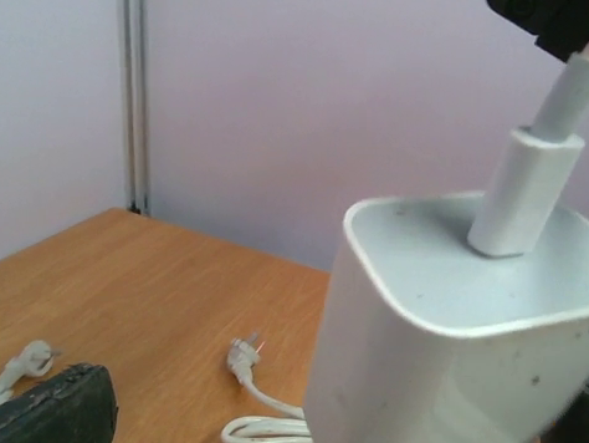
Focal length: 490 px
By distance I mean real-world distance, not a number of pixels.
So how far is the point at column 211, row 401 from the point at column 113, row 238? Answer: 344 millimeters
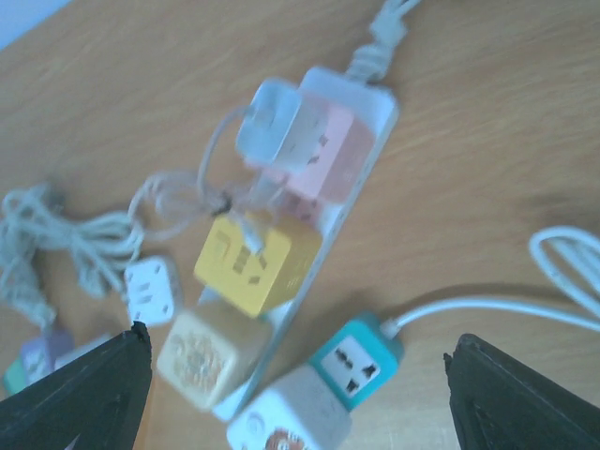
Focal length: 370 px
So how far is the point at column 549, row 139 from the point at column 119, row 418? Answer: 293 millimeters
